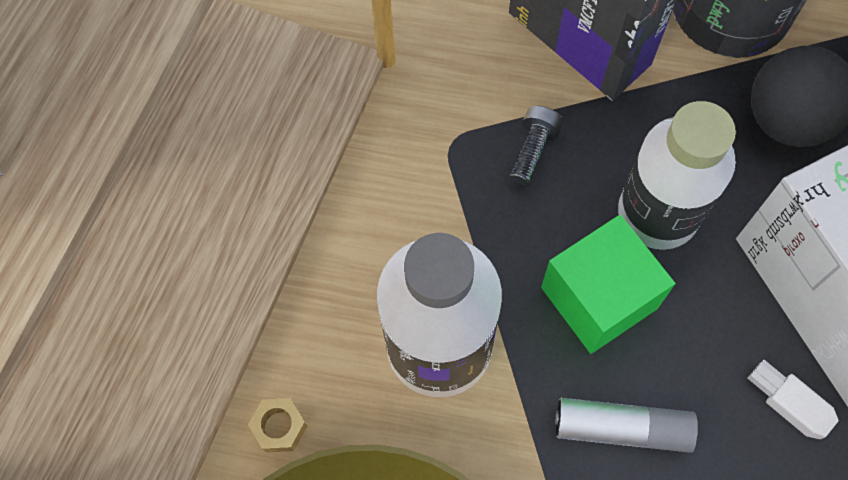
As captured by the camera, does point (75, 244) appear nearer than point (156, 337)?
Yes

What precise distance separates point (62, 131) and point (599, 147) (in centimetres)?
35.0

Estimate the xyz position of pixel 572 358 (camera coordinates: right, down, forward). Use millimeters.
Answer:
(81, 64, 554)

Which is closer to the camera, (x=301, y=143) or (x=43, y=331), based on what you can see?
(x=43, y=331)

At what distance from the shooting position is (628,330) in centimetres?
55.9

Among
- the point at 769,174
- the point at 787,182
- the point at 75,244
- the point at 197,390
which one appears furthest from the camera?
the point at 769,174

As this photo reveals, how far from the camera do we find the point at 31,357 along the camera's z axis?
1.806 feet

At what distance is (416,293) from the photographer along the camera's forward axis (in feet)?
1.410

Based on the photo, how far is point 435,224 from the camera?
58.2 cm

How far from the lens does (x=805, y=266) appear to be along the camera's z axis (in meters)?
0.515

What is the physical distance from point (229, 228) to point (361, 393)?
120 mm

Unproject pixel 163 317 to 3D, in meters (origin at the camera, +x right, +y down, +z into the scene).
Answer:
(-0.143, 0.042, 0.557)

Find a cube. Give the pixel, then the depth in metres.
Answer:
(606, 283), 0.520 metres

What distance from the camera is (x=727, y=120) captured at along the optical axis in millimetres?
487

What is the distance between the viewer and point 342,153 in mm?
595

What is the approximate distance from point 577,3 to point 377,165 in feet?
0.478

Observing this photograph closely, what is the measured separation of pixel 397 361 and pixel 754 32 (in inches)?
11.12

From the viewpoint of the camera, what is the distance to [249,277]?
1.851 feet
